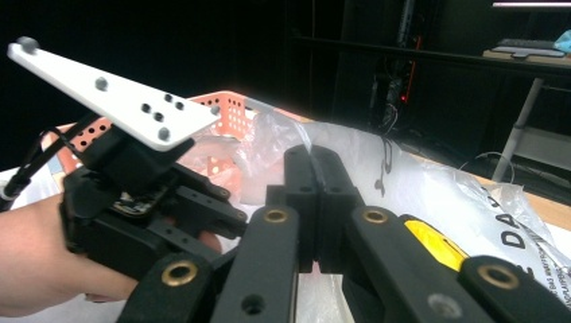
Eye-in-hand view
For this image, is the surface at (554,66) less than 2000 millimetres away from the camera? -> Yes.
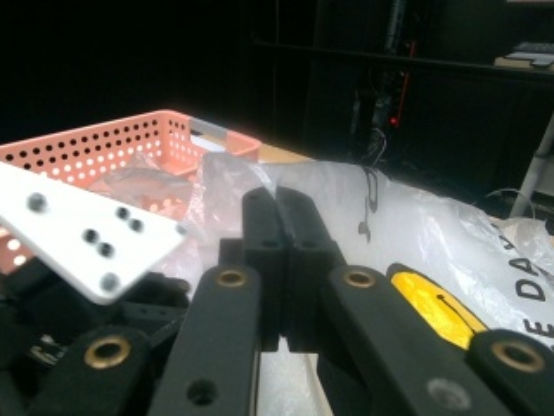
For this image, is the surface at (78,40) less than 1600 millimetres away from the camera? -> Yes.
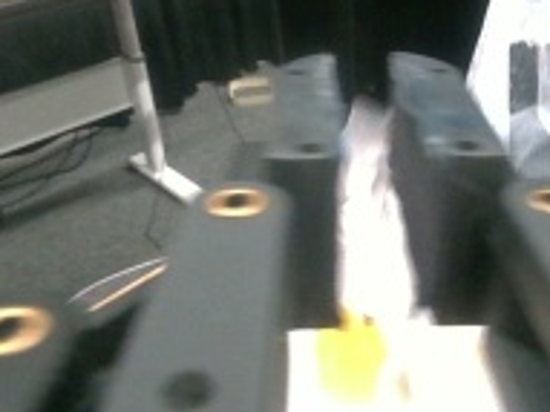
For this image, is the surface at (128,15) less than 2000 millimetres away from the camera? -> Yes.
